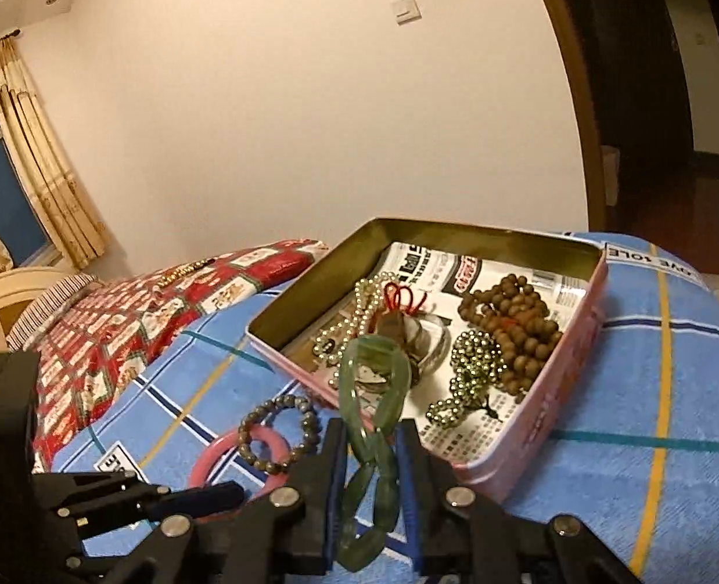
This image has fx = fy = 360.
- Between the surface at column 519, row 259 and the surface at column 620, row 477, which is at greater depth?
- The surface at column 519, row 259.
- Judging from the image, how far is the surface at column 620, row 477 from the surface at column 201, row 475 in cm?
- About 24.3 centimeters.
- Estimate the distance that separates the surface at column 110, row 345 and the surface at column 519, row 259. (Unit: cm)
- About 60.4 centimeters.
